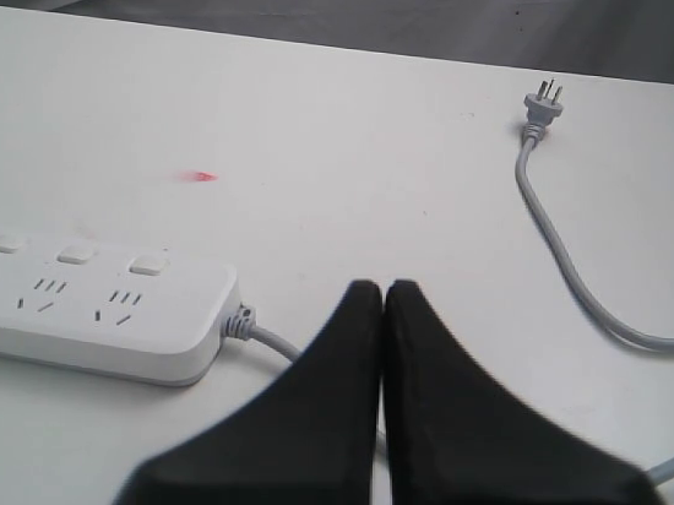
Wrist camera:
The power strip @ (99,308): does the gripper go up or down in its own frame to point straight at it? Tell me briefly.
It's down.
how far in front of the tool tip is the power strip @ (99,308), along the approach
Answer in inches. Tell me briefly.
I'd say 6.4 in.
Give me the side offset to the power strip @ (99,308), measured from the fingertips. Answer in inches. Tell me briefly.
From here, 5.3 in left.
